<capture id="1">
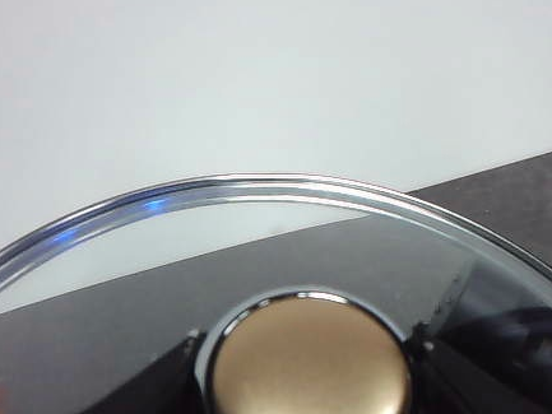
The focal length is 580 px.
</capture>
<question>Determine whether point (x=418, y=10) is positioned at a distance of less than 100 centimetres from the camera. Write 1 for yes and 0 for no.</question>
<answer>1</answer>
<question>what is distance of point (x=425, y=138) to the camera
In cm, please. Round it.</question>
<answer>92 centimetres.</answer>
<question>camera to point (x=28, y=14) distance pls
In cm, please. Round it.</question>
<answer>66 centimetres.</answer>
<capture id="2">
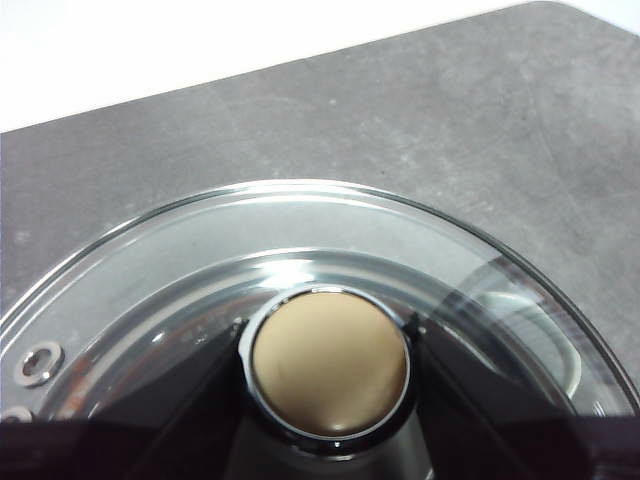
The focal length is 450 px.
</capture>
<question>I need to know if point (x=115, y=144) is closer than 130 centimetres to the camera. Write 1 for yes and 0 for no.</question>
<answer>1</answer>
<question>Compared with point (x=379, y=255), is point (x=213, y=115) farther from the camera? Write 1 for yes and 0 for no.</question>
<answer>1</answer>
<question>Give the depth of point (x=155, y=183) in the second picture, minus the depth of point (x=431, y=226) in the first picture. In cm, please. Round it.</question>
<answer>24 centimetres.</answer>
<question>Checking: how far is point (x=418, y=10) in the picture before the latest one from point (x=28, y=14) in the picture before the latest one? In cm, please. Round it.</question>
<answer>50 centimetres.</answer>
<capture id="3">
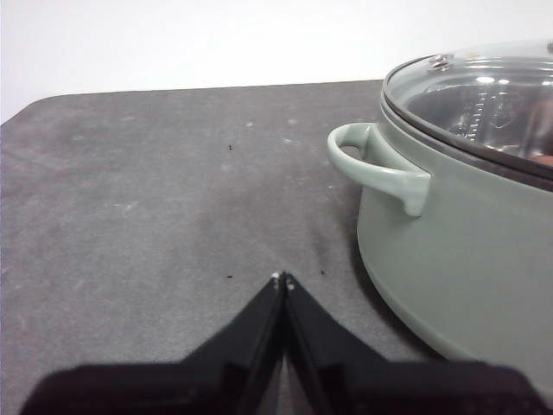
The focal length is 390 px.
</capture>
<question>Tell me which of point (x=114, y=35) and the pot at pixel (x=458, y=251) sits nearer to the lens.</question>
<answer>The pot at pixel (x=458, y=251).</answer>
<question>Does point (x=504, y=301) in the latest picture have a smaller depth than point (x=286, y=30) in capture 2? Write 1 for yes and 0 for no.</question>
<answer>1</answer>
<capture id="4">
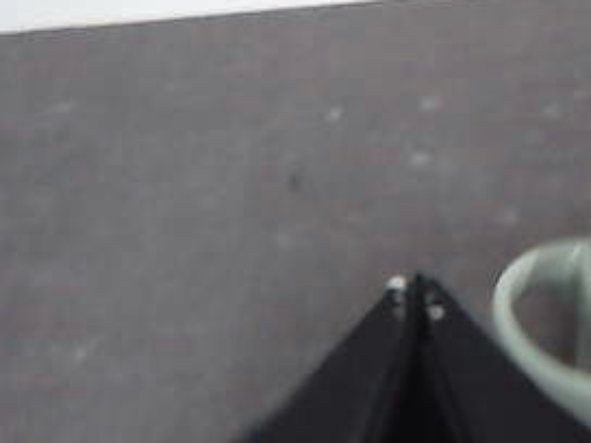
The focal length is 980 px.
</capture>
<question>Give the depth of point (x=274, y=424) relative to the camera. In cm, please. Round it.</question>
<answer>9 centimetres.</answer>
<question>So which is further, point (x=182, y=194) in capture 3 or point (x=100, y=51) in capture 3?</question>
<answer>Point (x=100, y=51) in capture 3.</answer>
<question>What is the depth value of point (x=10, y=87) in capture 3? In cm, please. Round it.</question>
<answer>67 centimetres.</answer>
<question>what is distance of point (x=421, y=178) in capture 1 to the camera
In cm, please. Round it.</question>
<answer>96 centimetres.</answer>
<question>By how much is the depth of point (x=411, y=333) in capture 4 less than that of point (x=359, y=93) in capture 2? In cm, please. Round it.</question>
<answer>51 centimetres.</answer>
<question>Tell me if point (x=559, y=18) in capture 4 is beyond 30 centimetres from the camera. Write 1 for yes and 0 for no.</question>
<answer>1</answer>
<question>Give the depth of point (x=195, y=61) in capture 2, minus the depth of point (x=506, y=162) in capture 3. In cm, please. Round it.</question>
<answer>45 centimetres.</answer>
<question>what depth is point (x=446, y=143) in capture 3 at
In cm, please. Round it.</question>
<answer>18 centimetres.</answer>
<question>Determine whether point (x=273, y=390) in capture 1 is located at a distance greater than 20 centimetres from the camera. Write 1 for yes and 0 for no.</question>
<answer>0</answer>
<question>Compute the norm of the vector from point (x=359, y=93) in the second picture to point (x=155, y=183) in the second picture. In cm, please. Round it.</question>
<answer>30 centimetres.</answer>
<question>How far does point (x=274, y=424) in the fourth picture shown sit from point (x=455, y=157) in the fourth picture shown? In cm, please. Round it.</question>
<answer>49 centimetres.</answer>
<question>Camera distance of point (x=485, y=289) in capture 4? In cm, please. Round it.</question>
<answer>48 centimetres.</answer>
